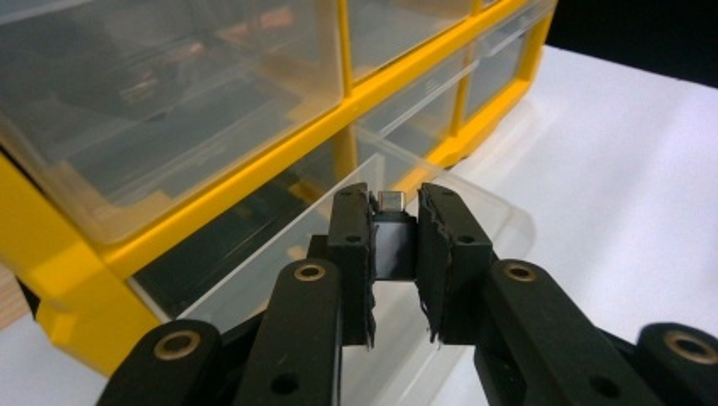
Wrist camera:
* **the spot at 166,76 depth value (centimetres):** 10.7
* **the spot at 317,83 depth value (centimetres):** 15.5
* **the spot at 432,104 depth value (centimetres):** 24.6
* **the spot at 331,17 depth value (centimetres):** 14.6
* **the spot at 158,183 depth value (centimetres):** 12.0
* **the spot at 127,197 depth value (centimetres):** 11.4
